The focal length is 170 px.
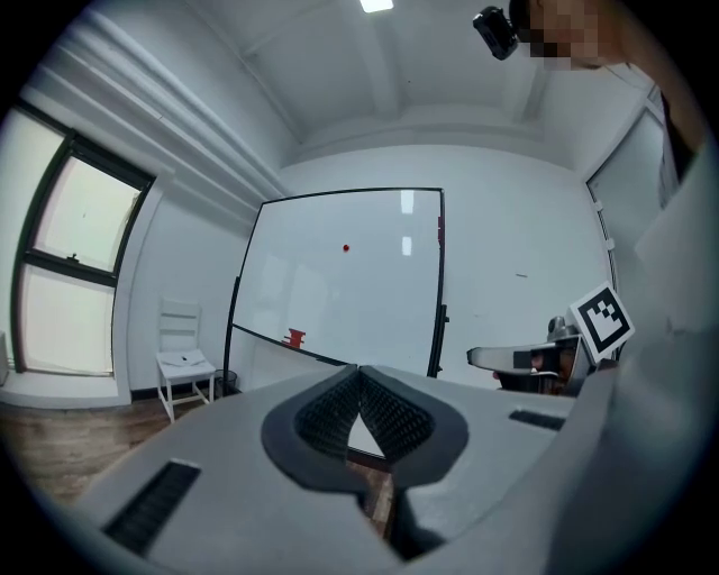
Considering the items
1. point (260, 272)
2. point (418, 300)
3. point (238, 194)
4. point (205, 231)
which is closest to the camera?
point (418, 300)

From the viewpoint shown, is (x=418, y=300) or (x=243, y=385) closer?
(x=418, y=300)

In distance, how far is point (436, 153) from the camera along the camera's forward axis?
1180 millimetres

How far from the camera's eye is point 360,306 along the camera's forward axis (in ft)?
2.497

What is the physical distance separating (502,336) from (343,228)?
3.674 feet

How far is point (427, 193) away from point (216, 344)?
2099 mm

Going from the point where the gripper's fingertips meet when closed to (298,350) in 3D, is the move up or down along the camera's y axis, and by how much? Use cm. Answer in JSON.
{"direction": "down", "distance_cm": 28.4}

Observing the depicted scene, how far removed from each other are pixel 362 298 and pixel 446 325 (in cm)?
55.9

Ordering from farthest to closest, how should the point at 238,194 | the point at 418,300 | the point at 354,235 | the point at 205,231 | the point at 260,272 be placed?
the point at 238,194
the point at 205,231
the point at 260,272
the point at 354,235
the point at 418,300

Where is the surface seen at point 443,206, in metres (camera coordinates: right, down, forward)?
(0.417, -0.389, 0.747)

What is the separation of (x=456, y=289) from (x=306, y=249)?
915 millimetres

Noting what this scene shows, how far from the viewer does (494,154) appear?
102.7 cm

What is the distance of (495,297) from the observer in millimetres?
869

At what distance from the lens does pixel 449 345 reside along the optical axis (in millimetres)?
900

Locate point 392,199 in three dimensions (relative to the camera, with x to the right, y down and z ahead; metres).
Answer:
(0.176, -0.446, 0.826)

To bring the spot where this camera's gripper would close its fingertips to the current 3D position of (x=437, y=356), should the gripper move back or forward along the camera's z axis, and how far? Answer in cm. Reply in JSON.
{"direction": "forward", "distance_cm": 51.9}

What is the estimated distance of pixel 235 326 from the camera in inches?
38.13

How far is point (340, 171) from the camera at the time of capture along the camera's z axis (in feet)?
4.636

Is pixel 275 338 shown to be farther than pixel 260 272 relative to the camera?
No

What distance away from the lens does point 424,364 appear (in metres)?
0.637

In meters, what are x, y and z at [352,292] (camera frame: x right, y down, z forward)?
(-0.031, 0.037, 0.784)

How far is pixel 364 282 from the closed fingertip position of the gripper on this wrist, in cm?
67.1

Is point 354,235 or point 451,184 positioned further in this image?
point 451,184

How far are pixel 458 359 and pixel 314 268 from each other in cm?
97.4

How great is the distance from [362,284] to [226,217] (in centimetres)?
157.5

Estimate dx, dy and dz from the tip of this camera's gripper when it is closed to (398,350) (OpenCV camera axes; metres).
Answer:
(0.157, 0.226, 0.566)

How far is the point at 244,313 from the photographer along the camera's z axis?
96.1cm
